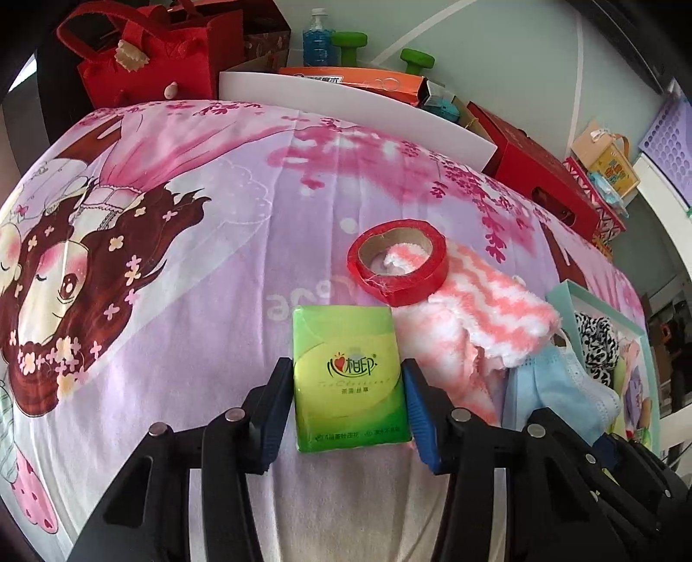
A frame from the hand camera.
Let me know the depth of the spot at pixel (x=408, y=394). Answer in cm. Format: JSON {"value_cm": 10.2}
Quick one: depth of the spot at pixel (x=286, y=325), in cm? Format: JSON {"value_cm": 12.9}
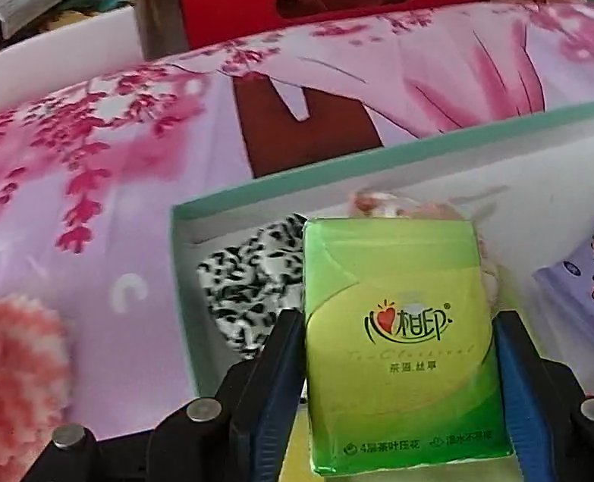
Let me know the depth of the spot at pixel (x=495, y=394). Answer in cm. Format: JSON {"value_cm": 9.8}
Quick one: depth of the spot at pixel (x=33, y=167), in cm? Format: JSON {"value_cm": 28.1}
